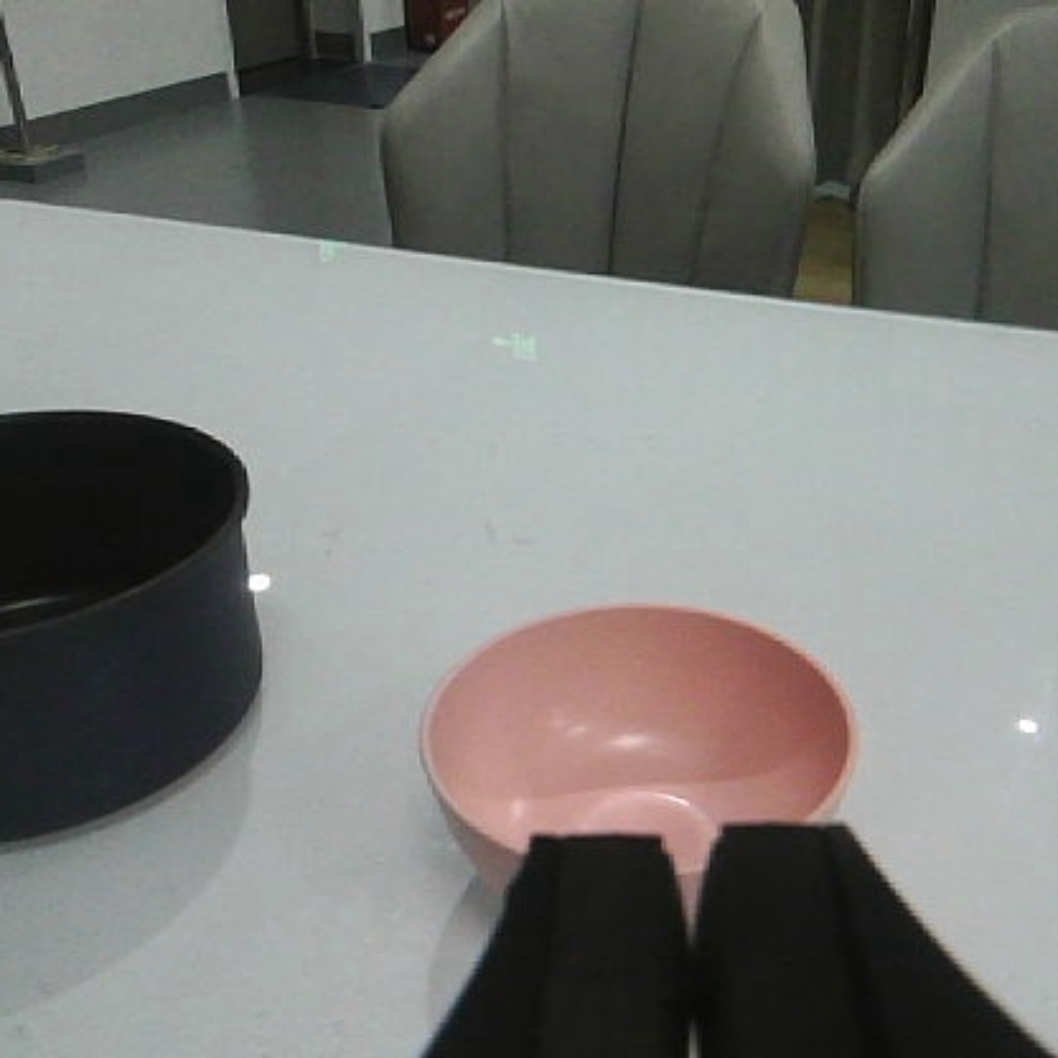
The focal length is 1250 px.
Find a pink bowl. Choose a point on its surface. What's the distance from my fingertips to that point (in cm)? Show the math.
Where the fingertips would meet: pixel (694, 923), depth: about 11.7 cm
Pink bowl: pixel (672, 723), depth: about 44.5 cm
Forward = object depth - fingertip depth = 44.5 - 11.7 = 32.8 cm
Right of the fingertips: about 0.1 cm
Down from the fingertips: about 1.9 cm
Total distance = sqrt(forward^2 + right^2 + down^2) = sqrt(32.8^2 + 0.1^2 + 1.9^2) = 32.9 cm
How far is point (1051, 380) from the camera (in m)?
0.783
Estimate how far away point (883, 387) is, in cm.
77.1
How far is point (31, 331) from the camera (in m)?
0.825
